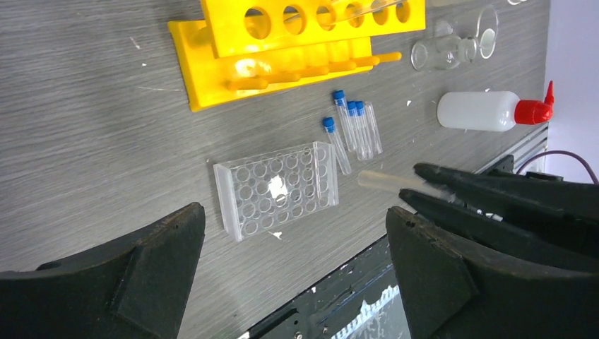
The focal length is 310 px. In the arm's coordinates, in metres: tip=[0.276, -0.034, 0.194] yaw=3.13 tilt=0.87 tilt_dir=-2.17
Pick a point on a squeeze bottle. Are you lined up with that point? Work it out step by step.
Squeeze bottle: at (479, 111)
Spot straight below the gripper: (194, 161)
Error right in the picture: about 0.406 m
Error up in the picture: about 0.051 m
Picture right, in the arm's axes = (cos(yaw), sin(yaw)) = (cos(3.13), sin(3.13)) = (-1.000, 0.012)
Picture up, in the arm's axes = (-sin(yaw), cos(yaw)) = (-0.012, -1.000)
Move = error right * picture right + error up * picture up = 0.406 * (-1.000, 0.012) + 0.051 * (-0.012, -1.000) = (-0.407, -0.046) m
Goal = tip + move = (0.276, -0.034) + (-0.407, -0.046) = (-0.131, -0.080) m
Distance to move = sqrt((-0.407)^2 + (-0.046)^2) = 0.410 m
Lined up (within 0.02 m)? 0.410 >= 0.02, so no
